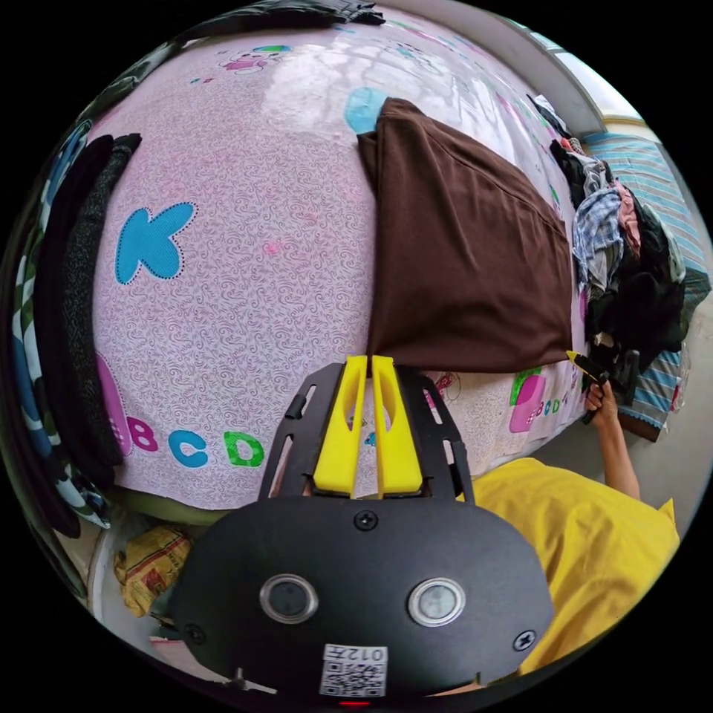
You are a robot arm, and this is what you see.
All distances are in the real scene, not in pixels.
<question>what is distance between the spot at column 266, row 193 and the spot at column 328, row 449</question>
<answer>22.3cm</answer>
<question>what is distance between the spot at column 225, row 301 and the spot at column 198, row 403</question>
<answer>10.5cm</answer>
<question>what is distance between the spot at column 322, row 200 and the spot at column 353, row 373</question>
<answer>17.9cm</answer>
